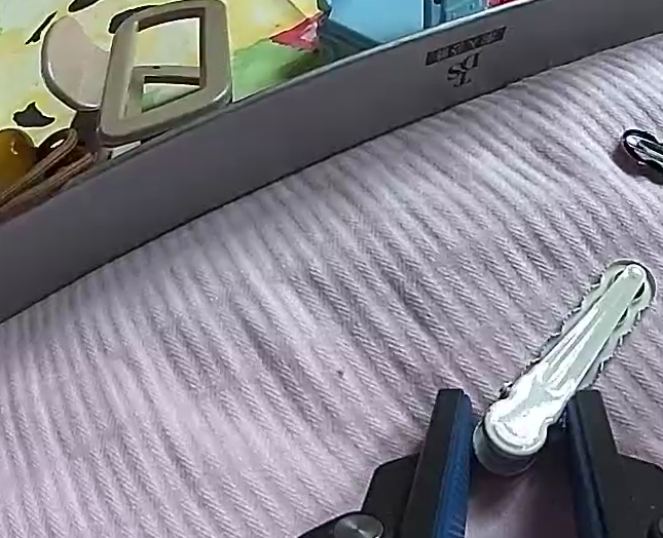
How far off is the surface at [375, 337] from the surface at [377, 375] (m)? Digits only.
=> 0.008
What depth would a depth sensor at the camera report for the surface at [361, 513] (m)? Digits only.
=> 0.085
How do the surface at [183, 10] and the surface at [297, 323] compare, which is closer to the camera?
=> surface at [297, 323]
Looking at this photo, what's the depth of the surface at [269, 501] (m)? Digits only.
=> 0.111
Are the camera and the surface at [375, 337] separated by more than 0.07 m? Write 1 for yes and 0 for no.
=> 1
